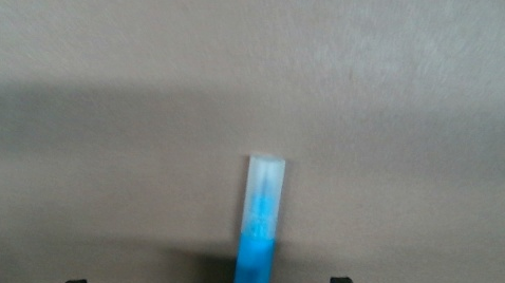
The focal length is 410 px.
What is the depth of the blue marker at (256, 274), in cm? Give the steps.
Real size ≈ 1.6 cm
Edge pixels: (235, 271), (271, 276)
Size in the image = √((271 − 235)² + (276 − 271)²) = 36 px
Depth = focal length × real size ÷ size in the image = 410 × 1.6 ÷ 36 = 18.2 cm
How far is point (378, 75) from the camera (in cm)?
17.8
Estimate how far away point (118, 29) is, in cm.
17.5
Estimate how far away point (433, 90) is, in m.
0.18
